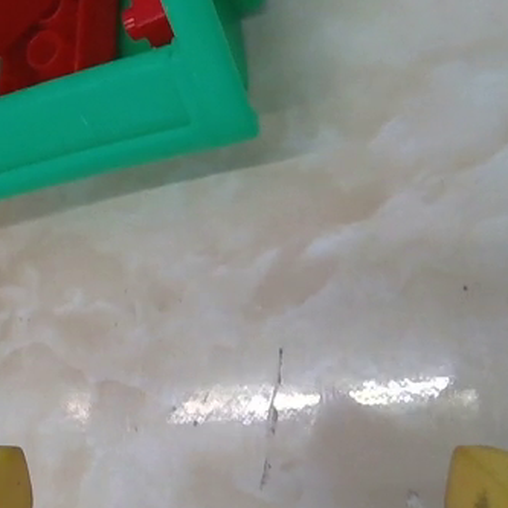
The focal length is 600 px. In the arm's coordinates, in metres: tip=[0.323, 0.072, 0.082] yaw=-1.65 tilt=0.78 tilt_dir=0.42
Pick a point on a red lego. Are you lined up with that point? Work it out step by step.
Red lego: at (145, 19)
Spot straight below the gripper: (353, 437)
Gap right in the picture ~ -0.043 m
Gap up in the picture ~ 0.110 m
Picture right, in the arm's axes = (cos(yaw), sin(yaw)) = (cos(-1.65), sin(-1.65)) = (-0.079, -0.997)
Picture up, in the arm's axes = (-sin(yaw), cos(yaw)) = (0.997, -0.079)
Move = gap right * picture right + gap up * picture up = -0.043 * (-0.079, -0.997) + 0.110 * (0.997, -0.079) = (0.113, 0.034) m
Target = tip + move = (0.323, 0.072) + (0.113, 0.034) = (0.436, 0.106) m
Distance to move = sqrt(0.113**2 + 0.034**2) = 0.118 m
Lined up (within 0.02 m)? 0.118 >= 0.02, so no
